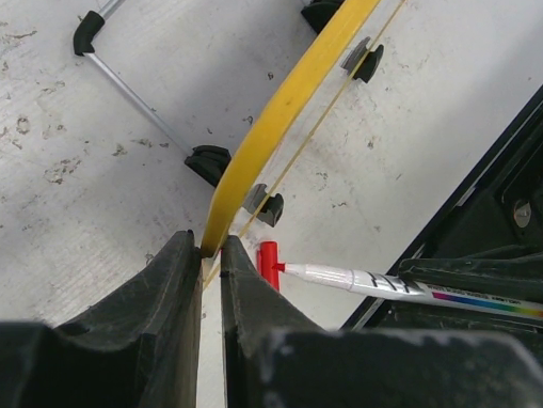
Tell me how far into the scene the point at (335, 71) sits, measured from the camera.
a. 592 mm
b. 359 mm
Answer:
b
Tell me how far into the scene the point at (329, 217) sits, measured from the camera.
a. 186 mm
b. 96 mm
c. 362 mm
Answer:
c
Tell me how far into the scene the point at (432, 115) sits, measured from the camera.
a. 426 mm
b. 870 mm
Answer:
a
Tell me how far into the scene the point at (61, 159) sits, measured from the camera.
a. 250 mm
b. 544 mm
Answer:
a
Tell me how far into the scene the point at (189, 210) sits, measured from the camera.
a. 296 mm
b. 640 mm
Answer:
a
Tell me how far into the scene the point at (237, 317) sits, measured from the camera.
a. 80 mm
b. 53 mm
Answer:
a
